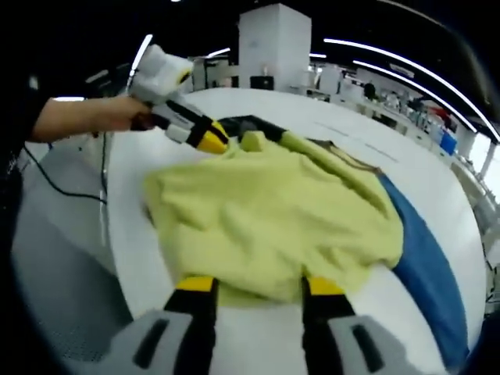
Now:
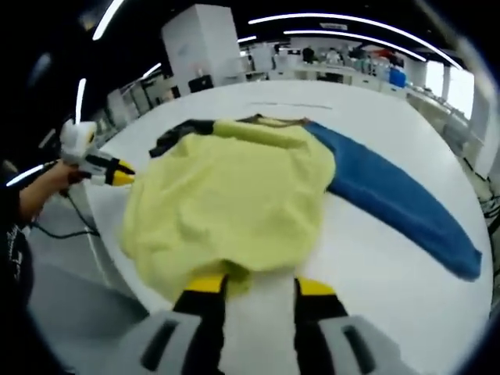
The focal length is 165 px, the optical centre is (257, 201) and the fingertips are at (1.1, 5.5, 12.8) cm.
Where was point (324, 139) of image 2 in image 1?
[395, 201]
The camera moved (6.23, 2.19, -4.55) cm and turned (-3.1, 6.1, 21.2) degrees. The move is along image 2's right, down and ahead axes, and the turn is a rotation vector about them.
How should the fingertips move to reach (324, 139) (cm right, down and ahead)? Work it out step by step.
Match in image 1: (395, 201)
Lens distortion: too large to triangulate
Depth by eye ≈ 25.4 cm
Right of the camera ≈ 11.7 cm
Down from the camera ≈ -10.7 cm
From the fingertips = (right, down, depth) - fingertips = (11.7, -10.7, 25.4) - (1.1, 5.5, 12.8) = (10.6, -16.2, 12.6) cm
Between the fingers? no
